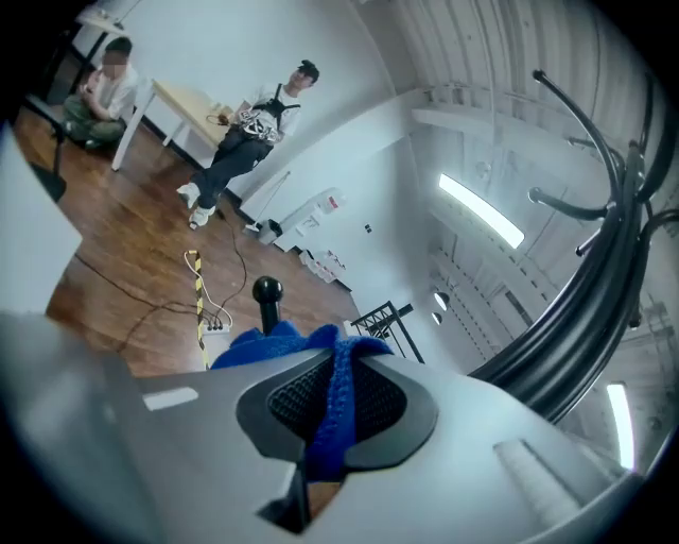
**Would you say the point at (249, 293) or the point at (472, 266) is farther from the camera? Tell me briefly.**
Probably the point at (472, 266).

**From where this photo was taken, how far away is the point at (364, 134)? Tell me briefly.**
Somewhere near 163 cm.

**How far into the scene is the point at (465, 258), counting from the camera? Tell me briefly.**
Around 325 cm.

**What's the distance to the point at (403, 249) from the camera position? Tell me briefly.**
Approximately 392 cm.

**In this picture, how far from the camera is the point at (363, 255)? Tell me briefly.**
Around 365 cm.

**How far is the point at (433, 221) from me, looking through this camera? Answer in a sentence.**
It's about 343 cm away.

